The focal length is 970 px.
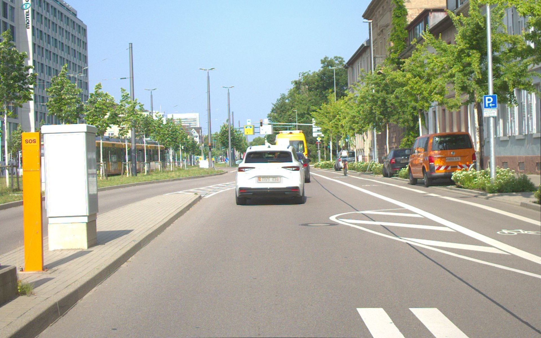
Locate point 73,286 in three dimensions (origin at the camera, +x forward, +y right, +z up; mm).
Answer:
(10196, -2061, -1271)

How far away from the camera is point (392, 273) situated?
12.2m

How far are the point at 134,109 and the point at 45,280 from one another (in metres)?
55.1

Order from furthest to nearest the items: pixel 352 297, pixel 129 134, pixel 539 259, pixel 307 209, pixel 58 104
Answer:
pixel 129 134 > pixel 58 104 > pixel 307 209 > pixel 539 259 > pixel 352 297

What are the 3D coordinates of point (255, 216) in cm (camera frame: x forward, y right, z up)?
(2255, -31, -118)

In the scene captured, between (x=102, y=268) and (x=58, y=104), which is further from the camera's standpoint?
(x=58, y=104)

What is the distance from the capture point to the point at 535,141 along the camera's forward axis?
40278mm

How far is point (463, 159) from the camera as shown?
116 feet

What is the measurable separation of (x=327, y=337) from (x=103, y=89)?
4901 cm

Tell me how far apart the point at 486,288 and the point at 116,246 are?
5991mm

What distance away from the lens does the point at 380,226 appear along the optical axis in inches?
747

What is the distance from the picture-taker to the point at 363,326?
8578mm

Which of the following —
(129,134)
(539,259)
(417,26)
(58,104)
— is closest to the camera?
(539,259)

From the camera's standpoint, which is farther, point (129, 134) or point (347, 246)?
point (129, 134)

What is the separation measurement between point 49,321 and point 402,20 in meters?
68.1

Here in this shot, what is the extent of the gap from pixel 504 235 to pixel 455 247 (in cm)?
230

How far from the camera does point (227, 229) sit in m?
18.6

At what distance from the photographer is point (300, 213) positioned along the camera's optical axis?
23.2 metres

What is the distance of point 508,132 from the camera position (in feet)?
147

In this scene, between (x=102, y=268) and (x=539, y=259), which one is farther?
(x=539, y=259)

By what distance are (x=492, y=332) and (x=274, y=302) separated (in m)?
2.47

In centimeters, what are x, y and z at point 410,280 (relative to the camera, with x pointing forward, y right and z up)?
(1165, 171, -138)

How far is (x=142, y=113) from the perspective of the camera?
216 feet
